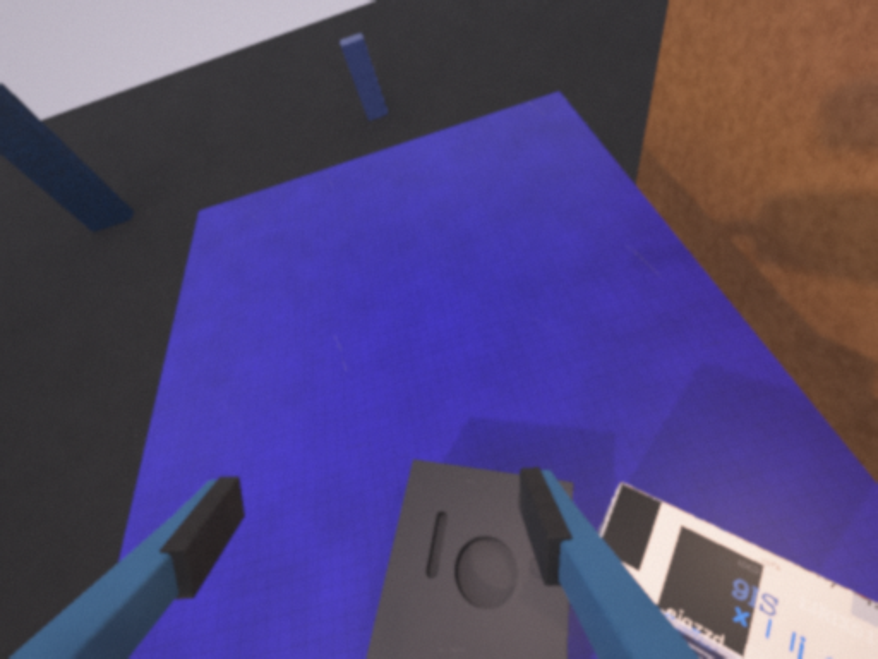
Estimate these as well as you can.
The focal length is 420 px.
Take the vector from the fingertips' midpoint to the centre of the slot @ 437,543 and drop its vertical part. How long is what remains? 3.8 cm
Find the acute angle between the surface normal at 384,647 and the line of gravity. 0°
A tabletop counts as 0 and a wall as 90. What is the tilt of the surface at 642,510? 0°
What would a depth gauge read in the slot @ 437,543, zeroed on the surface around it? 1.0 cm
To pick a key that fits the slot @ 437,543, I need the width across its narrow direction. 0.9 cm
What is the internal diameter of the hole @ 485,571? 4.6 cm
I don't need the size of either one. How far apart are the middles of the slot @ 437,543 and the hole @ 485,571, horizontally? 4.1 cm
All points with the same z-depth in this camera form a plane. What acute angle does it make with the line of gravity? 53°
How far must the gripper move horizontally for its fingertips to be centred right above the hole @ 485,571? 0.3 cm
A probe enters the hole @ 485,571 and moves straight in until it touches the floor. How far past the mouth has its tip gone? 1.6 cm
